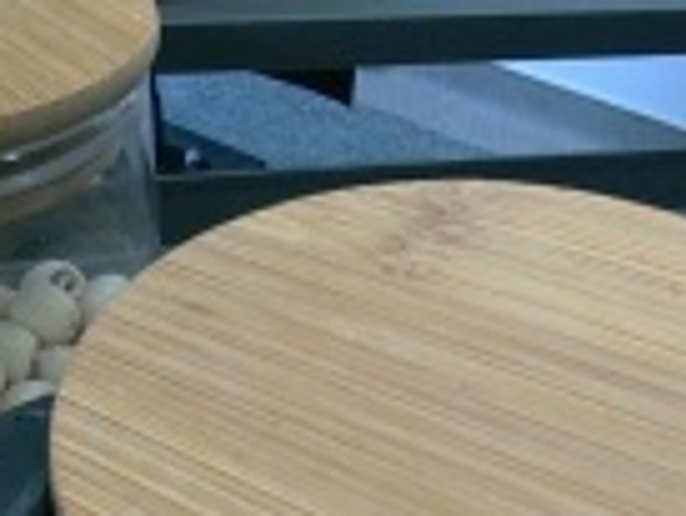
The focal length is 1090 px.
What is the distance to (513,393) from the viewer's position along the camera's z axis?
69mm

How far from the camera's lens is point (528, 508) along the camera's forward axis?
6.1 cm

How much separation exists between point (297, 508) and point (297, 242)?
0.028 meters

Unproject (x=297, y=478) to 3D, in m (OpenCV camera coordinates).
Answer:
(-0.003, 0.013, 0.063)

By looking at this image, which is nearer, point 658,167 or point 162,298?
point 162,298

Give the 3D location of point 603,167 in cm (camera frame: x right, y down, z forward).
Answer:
(6.6, -2.2, 27.5)

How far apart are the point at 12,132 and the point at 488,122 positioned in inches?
66.16

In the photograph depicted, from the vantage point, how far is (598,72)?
5.778 feet

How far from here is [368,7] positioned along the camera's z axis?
246 millimetres

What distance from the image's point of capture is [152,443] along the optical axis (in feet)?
0.216

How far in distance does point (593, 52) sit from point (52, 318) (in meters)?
0.156

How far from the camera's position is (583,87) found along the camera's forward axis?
179.6 cm

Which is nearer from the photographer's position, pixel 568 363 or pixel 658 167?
pixel 568 363

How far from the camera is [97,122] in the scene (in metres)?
0.142

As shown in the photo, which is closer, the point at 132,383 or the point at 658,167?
the point at 132,383

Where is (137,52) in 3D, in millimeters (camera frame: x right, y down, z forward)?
(-26, -26, 146)

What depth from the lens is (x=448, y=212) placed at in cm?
8.7

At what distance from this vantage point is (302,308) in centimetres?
7.7

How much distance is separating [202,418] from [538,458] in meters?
0.021

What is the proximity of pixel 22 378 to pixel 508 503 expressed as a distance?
4.27 inches
